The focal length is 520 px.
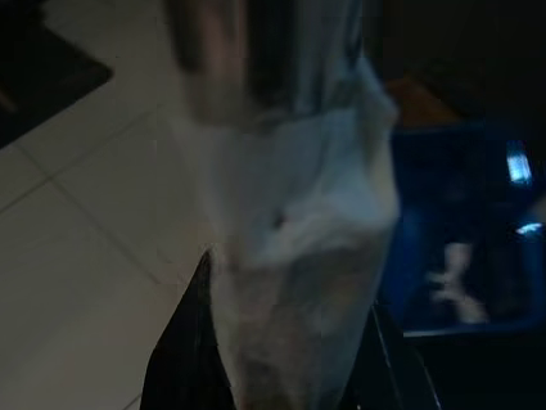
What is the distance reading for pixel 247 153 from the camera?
2.88 inches

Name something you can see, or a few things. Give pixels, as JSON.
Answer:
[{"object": "grey broom handle", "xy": [278, 216]}]

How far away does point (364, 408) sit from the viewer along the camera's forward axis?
0.068 m

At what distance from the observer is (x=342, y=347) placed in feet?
0.205

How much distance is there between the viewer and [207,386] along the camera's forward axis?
66mm
